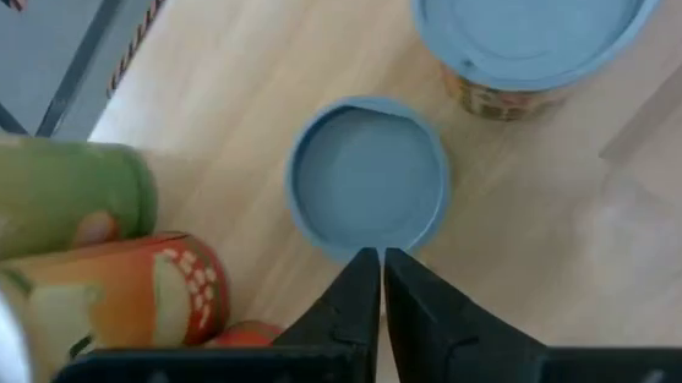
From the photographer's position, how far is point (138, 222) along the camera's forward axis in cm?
20.8

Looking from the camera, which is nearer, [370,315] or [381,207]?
[370,315]

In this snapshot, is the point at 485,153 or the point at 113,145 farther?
the point at 113,145

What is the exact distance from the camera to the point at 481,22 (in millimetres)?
117

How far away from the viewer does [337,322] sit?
6.4 centimetres

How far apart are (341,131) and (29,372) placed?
124mm

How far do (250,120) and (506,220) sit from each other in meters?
0.142

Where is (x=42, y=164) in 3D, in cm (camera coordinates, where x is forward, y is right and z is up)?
(16.9, -12.7, 1.1)

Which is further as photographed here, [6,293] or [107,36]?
[107,36]

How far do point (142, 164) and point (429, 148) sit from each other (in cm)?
16.9

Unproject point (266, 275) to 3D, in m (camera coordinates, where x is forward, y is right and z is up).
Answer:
(0.201, -0.038, -0.043)

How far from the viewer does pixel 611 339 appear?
191 mm

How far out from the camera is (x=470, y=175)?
0.170 meters

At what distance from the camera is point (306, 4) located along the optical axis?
0.629 feet

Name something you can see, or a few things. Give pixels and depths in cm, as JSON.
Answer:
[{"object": "blue-topped can", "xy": [369, 175], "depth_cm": 13.7}]

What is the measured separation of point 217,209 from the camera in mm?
210

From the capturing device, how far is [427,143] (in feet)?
0.408

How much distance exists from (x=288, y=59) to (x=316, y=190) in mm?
79
